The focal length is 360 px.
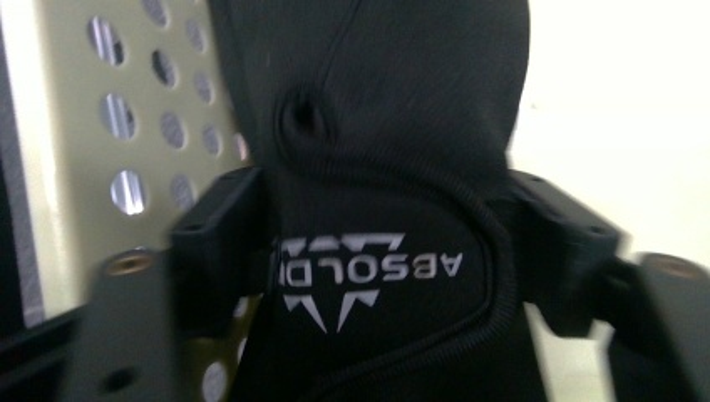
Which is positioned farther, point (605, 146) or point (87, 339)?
point (605, 146)

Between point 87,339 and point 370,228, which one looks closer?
point 87,339

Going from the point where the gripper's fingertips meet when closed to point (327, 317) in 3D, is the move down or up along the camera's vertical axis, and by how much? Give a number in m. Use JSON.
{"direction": "down", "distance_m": 0.023}

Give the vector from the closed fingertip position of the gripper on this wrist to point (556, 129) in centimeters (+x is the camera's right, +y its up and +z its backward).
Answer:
(5.6, 2.5, -0.7)

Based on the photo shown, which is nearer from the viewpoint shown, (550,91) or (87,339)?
(87,339)

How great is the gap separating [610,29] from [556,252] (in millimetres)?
88

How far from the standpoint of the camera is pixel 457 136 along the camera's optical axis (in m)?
0.08

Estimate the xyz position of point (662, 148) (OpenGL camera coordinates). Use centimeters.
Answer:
(9.8, 1.7, -11.5)

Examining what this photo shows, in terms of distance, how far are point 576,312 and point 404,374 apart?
0.04 meters

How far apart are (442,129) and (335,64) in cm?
2.9

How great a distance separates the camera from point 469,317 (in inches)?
3.13

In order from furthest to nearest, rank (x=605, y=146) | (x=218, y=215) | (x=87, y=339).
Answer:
(x=605, y=146), (x=218, y=215), (x=87, y=339)

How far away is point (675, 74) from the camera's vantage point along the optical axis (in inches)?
4.48

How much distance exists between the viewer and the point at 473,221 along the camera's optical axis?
0.270 ft

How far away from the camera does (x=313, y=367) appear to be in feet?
0.26

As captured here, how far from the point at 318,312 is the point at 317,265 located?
0.034ft

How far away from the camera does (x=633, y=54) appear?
11.5 cm

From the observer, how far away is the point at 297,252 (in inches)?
3.18

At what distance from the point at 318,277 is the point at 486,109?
0.185 ft

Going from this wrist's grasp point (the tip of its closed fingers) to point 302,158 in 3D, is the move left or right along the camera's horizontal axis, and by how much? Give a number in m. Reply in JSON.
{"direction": "left", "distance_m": 0.022}

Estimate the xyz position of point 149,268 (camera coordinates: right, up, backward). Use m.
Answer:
(-0.036, -0.012, -0.064)

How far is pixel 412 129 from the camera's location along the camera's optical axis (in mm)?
82

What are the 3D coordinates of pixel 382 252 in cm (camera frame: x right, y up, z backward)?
(0.6, -1.1, -7.9)

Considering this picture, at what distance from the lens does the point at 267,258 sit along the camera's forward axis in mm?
86

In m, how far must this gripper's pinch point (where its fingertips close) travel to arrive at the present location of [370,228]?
0.03

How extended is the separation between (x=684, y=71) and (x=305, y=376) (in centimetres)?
14.3

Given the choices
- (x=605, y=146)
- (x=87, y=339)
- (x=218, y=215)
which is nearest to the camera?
(x=87, y=339)
